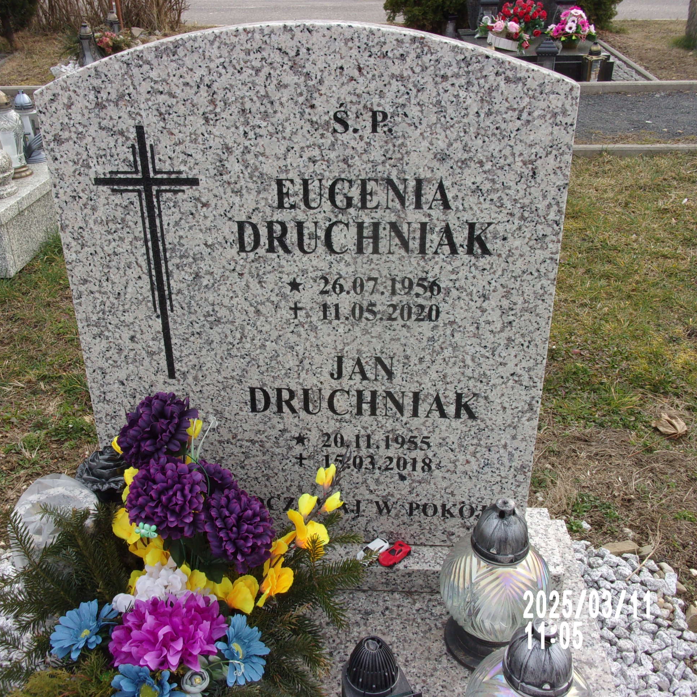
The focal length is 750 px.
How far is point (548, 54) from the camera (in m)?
5.622
